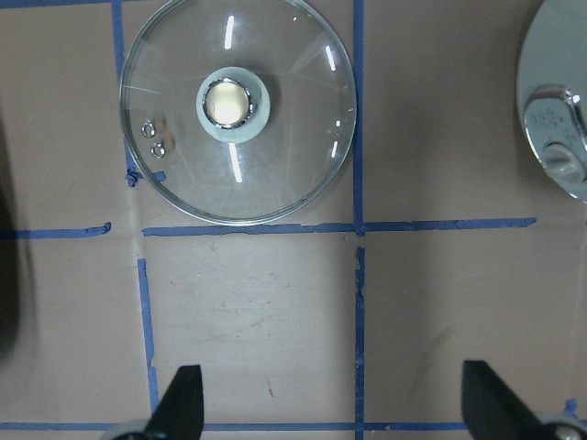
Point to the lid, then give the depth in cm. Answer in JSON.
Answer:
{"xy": [275, 165], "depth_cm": 44.4}

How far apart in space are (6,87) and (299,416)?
48.2cm

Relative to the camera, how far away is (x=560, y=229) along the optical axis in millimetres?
446

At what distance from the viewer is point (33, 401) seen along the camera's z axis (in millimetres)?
506

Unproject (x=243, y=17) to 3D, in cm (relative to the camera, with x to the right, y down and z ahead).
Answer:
(-5.3, -19.9, 41.8)

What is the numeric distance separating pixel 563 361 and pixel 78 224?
55.9 cm

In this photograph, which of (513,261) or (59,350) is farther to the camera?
(59,350)

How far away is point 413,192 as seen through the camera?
444 millimetres

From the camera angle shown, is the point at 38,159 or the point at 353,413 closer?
the point at 38,159

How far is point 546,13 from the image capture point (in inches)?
14.58

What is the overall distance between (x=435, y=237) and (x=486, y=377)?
334mm

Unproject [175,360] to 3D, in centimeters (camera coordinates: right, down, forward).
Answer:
(-14.1, 16.3, 48.9)

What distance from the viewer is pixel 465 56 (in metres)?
0.42

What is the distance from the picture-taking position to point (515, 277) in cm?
45.7

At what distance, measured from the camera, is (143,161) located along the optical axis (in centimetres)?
44.7

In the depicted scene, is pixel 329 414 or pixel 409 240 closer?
pixel 409 240

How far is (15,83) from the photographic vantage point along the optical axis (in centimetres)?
43.8

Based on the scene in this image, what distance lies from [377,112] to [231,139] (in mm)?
150
